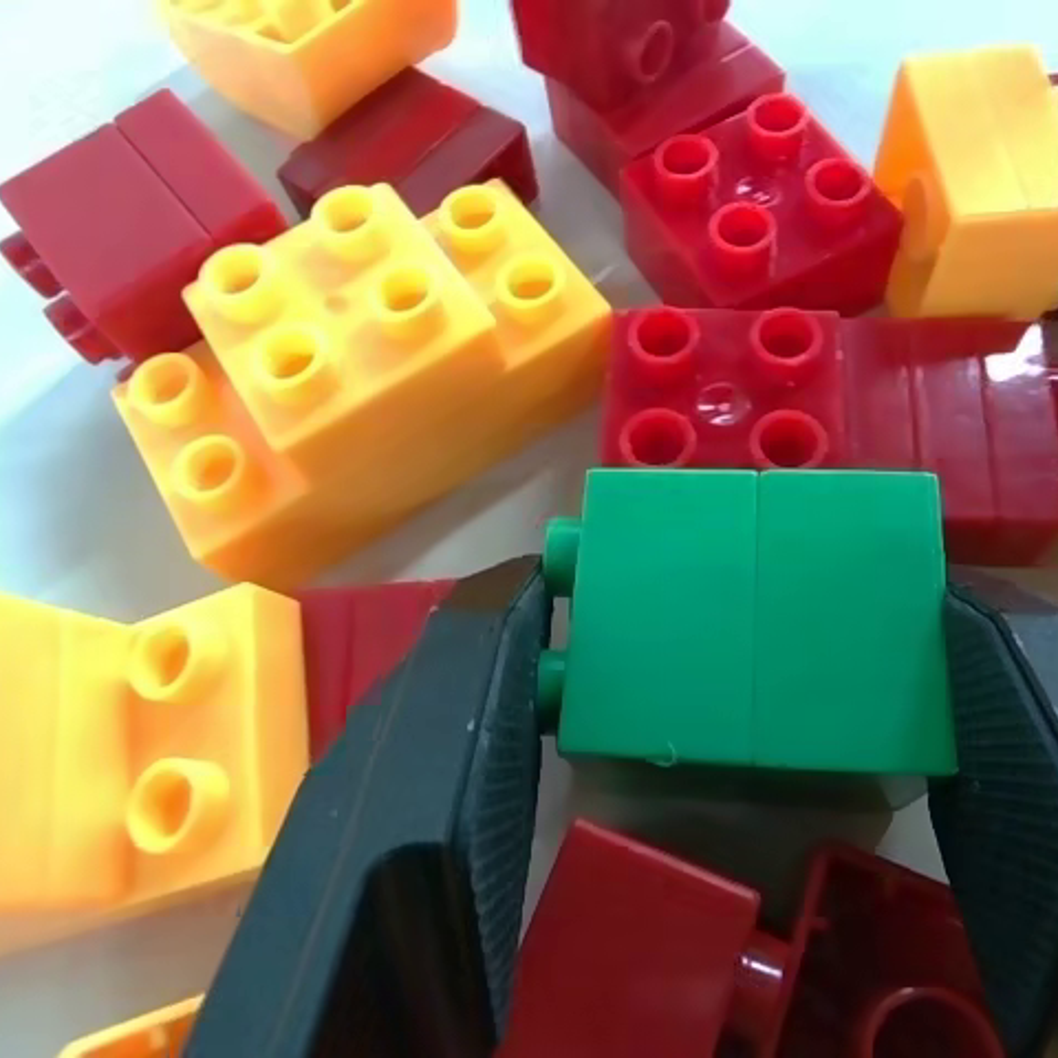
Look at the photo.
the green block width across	1.5 inches
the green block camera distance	3.6 inches
